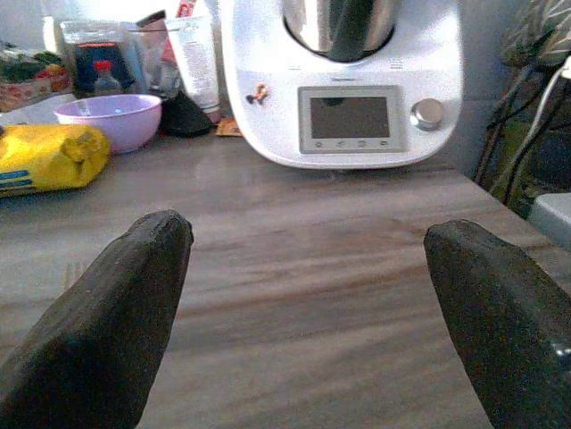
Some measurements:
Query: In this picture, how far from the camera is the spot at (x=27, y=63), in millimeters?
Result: ~492 millimeters
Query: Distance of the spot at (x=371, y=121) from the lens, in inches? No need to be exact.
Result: ~16 inches
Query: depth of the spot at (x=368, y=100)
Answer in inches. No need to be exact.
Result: ~16 inches
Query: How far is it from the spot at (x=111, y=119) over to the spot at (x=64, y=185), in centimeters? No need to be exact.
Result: ~12 centimeters
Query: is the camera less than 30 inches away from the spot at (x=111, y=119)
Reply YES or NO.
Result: YES
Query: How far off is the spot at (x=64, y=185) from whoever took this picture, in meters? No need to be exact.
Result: ~0.37 meters
